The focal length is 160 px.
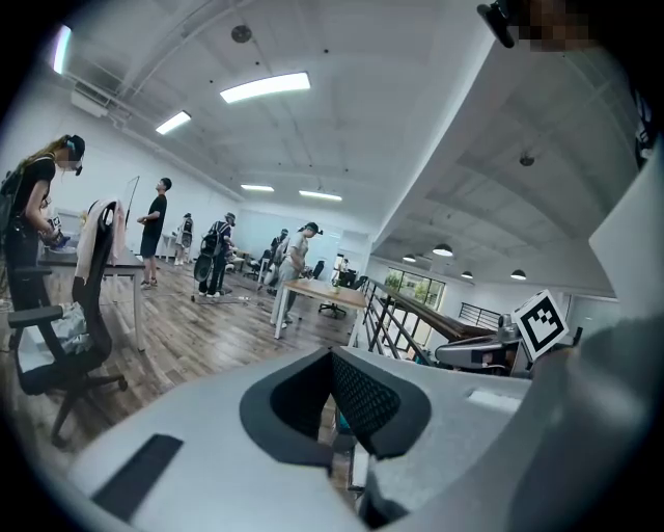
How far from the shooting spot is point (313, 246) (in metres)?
5.28

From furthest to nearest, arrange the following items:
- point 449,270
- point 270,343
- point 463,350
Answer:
point 449,270 > point 270,343 > point 463,350

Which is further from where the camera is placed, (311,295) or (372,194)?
(372,194)

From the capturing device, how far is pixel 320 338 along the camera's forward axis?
2.21 m

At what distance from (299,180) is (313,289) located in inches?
180.84

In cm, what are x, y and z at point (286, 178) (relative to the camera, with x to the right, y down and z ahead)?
(-157.2, -311.4, 493.9)

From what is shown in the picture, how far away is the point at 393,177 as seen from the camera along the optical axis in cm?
352.3

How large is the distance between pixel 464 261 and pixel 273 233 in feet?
26.78

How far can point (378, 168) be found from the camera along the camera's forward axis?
11.279 feet

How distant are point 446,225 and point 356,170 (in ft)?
11.64

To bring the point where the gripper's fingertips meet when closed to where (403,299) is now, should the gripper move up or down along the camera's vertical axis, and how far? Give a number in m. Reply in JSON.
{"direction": "down", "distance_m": 0.215}

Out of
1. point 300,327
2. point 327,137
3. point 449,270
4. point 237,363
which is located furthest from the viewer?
point 449,270

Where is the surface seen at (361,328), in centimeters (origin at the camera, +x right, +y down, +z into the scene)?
(55.6, 115.7, 280.6)

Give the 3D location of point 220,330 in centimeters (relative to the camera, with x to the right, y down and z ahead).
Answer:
(-134.7, 77.0, 158.9)

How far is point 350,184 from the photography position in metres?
4.51

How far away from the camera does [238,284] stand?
12.126 feet

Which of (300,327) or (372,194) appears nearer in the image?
(300,327)

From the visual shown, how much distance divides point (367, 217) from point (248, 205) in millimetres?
4616

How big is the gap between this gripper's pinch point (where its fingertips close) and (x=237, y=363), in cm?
164.4

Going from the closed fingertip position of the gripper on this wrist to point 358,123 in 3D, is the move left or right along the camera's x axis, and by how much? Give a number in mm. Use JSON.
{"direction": "right", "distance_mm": 489}

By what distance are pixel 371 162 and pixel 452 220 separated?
317.8cm

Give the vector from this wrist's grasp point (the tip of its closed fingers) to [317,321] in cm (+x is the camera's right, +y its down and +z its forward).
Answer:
(-26.9, 96.4, 272.9)

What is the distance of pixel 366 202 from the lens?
509.3 cm

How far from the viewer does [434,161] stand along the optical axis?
40.71 inches

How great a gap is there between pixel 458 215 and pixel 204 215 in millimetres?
8083

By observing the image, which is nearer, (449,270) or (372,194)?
(372,194)

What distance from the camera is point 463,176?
8.179 feet
